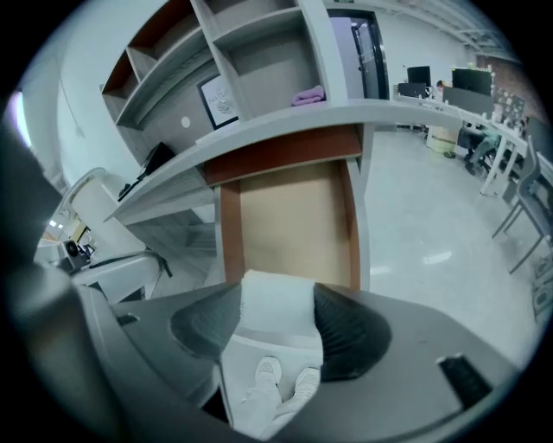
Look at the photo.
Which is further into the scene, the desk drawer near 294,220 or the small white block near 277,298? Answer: The desk drawer is further.
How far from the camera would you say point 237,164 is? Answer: Approximately 15.5 cm.
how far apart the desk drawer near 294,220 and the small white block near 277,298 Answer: About 13.2 cm, straight-line.
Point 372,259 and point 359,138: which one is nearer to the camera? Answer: I'd say point 359,138.
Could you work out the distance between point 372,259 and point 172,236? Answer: They're about 107.3 cm apart.
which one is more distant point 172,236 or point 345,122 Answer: Point 172,236 is more distant.
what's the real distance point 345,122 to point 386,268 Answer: They're about 69.5 cm apart.
